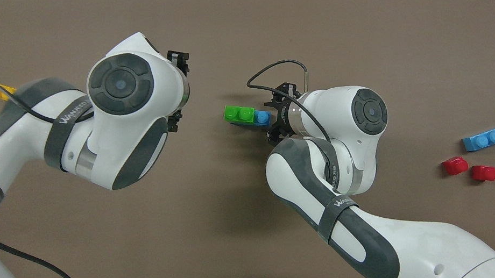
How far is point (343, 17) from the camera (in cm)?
88.7
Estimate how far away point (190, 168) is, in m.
0.846
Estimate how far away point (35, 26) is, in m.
0.886
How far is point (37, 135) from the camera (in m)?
0.423
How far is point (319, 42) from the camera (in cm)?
88.1
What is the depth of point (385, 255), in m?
0.409
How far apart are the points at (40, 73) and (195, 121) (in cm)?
39.0
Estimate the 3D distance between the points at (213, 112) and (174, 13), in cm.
26.2
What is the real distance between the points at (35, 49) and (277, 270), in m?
0.770
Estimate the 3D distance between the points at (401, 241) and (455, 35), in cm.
63.6
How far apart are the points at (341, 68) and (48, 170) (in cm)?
71.8
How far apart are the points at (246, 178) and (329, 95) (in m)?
0.359
